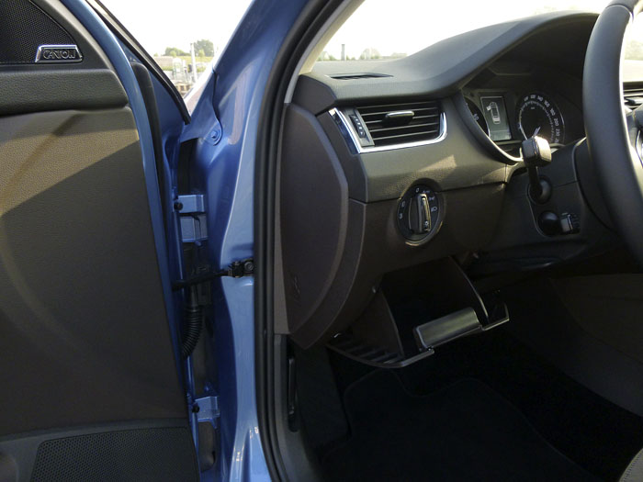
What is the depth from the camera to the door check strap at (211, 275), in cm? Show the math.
Edges: (172, 284), (254, 266)
Real size parallel to the image plane ≈ 13.3 cm
Size in pixels = √((254 − 172)² + (284 − 266)²) = 84 px
Focal length ≈ 460 px
Depth = focal length × real size ÷ size in pixels = 460 × 13.3 ÷ 84 = 72.8 cm
